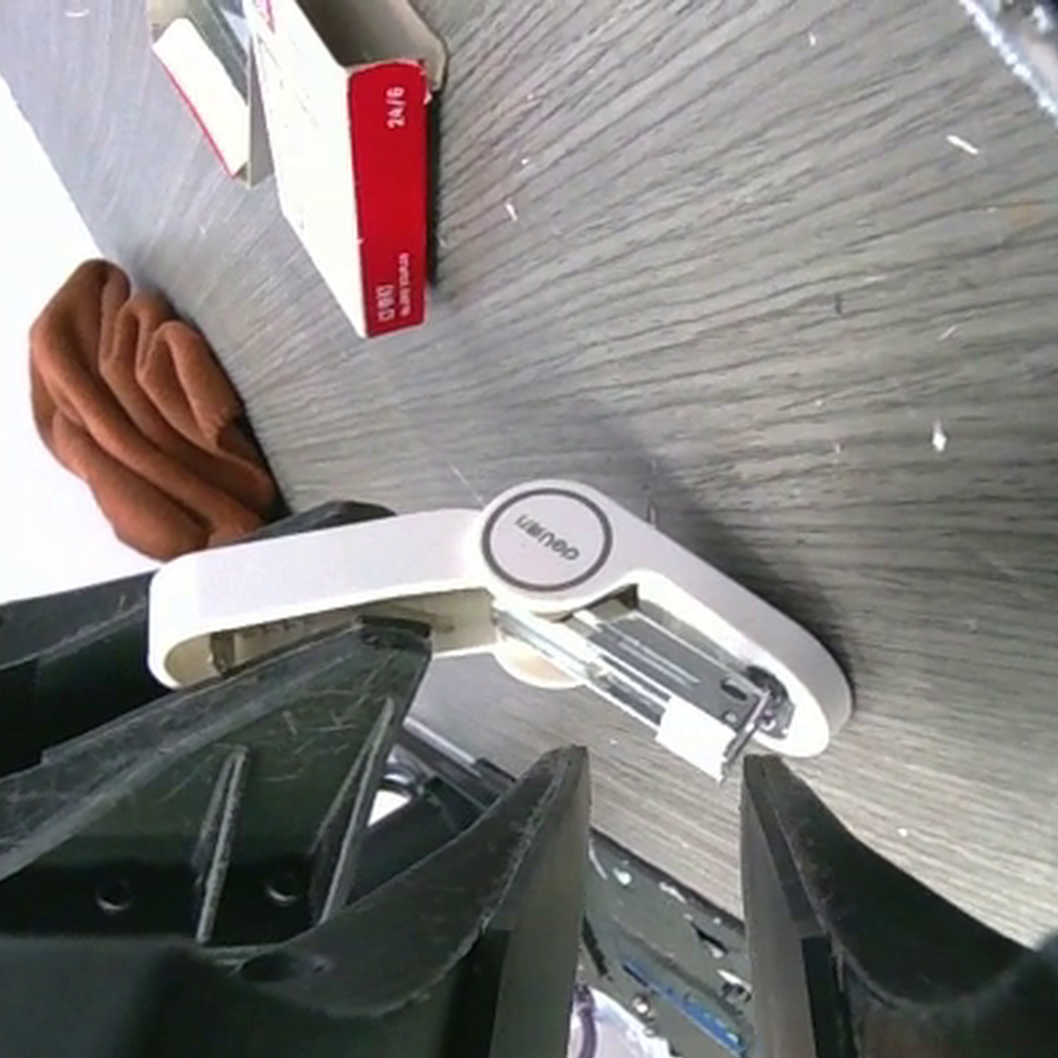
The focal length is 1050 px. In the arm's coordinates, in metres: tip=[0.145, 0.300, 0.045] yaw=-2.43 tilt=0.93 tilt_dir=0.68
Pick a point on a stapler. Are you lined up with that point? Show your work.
Stapler: pixel (552, 579)
Spot straight below the gripper: (805, 689)
Offset right in the picture ≈ -0.038 m
Offset up in the picture ≈ 0.006 m
Picture right, in the arm's axes = (cos(yaw), sin(yaw)) = (cos(-2.43), sin(-2.43)) = (-0.757, -0.653)
Picture up, in the arm's axes = (-sin(yaw), cos(yaw)) = (0.653, -0.757)
Move = offset right * picture right + offset up * picture up = -0.038 * (-0.757, -0.653) + 0.006 * (0.653, -0.757) = (0.033, 0.020) m
Target = tip + move = (0.145, 0.300) + (0.033, 0.020) = (0.178, 0.320) m
Distance to move = sqrt(0.033^2 + 0.020^2) = 0.039 m
Lined up (within 0.02 m)? 0.039 >= 0.02, so no
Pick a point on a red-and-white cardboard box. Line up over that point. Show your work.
Red-and-white cardboard box: pixel (347, 67)
Spot straight below the gripper: (805, 689)
Offset right in the picture ≈ -0.102 m
Offset up in the picture ≈ 0.063 m
Picture right, in the arm's axes = (cos(yaw), sin(yaw)) = (cos(-2.43), sin(-2.43)) = (-0.757, -0.653)
Picture up, in the arm's axes = (-sin(yaw), cos(yaw)) = (0.653, -0.757)
Move = offset right * picture right + offset up * picture up = -0.102 * (-0.757, -0.653) + 0.063 * (0.653, -0.757) = (0.118, 0.019) m
Target = tip + move = (0.145, 0.300) + (0.118, 0.019) = (0.263, 0.319) m
Distance to move = sqrt(0.118^2 + 0.019^2) = 0.120 m
Lined up before moving (within 0.02 m)? 0.120 >= 0.02, so no
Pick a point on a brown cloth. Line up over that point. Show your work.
Brown cloth: pixel (134, 401)
Spot straight below the gripper: (805, 689)
Offset right in the picture ≈ -0.387 m
Offset up in the picture ≈ -0.149 m, ignoring height (the point only appears above the landing spot because of the viewpoint)
Picture right, in the arm's axes = (cos(yaw), sin(yaw)) = (cos(-2.43), sin(-2.43)) = (-0.757, -0.653)
Picture up, in the arm's axes = (-sin(yaw), cos(yaw)) = (0.653, -0.757)
Move = offset right * picture right + offset up * picture up = -0.387 * (-0.757, -0.653) + (-0.149) * (0.653, -0.757) = (0.196, 0.366) m
Target = tip + move = (0.145, 0.300) + (0.196, 0.366) = (0.341, 0.666) m
Distance to move = sqrt(0.196^2 + 0.366^2) = 0.415 m
Lined up before moving (within 0.02 m)? 0.415 >= 0.02, so no
